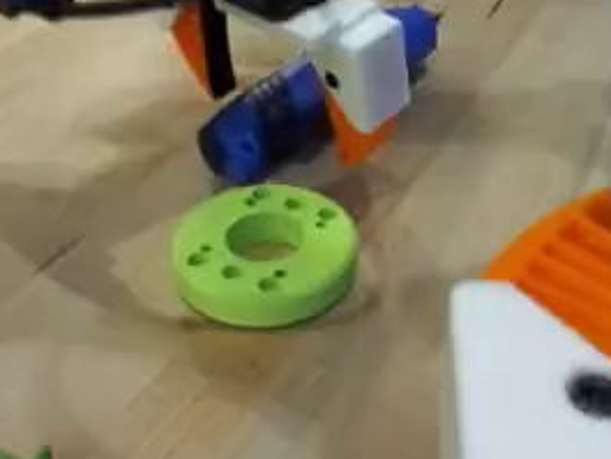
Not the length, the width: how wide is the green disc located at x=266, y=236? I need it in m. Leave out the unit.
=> 0.085
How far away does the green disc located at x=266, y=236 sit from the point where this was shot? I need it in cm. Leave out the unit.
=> 42.6
